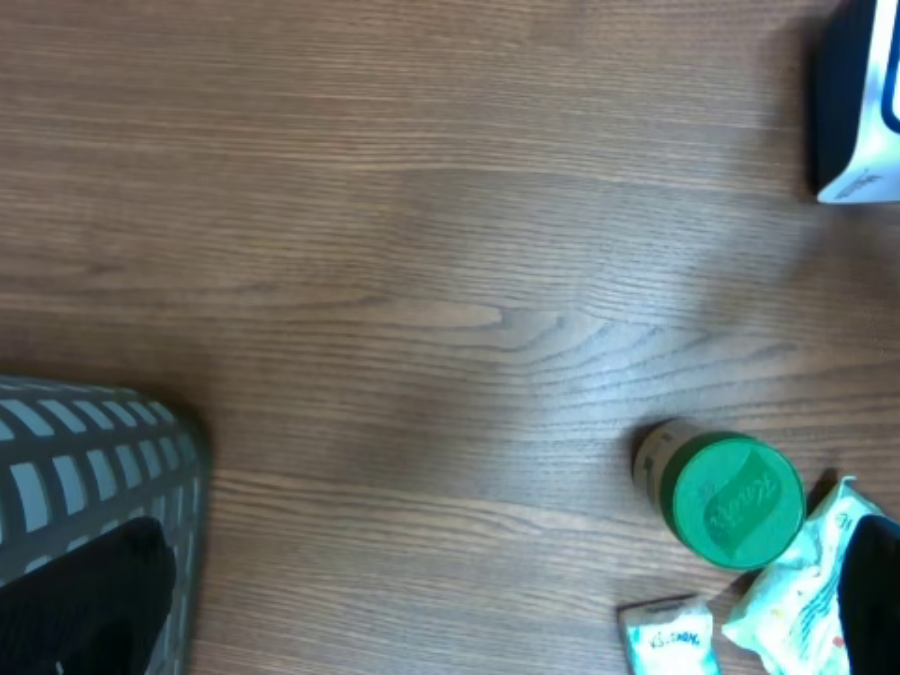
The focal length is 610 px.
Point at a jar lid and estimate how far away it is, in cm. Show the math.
Pixel: (735, 507)
Edges: (687, 464), (790, 542)
Span in the image = √((790 − 687)² + (542 − 464)²) = 129 px
Physical span ≈ 6.3 cm
Distance from the camera = focal length × physical span ÷ span in the image = 610 × 6.3 ÷ 129 = 29.8 cm
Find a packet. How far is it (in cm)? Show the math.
Pixel: (668, 625)
Edges: (624, 646), (712, 634)
Span in the image = √((712 − 624)² + (646 − 634)²) = 89 px
Physical span ≈ 5.1 cm
Distance from the camera = focal length × physical span ÷ span in the image = 610 × 5.1 ÷ 89 = 35.0 cm
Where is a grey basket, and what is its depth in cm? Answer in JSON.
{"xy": [19, 462], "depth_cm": 20.1}
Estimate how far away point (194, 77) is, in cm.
39.9
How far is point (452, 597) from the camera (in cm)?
38.5
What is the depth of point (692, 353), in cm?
38.2
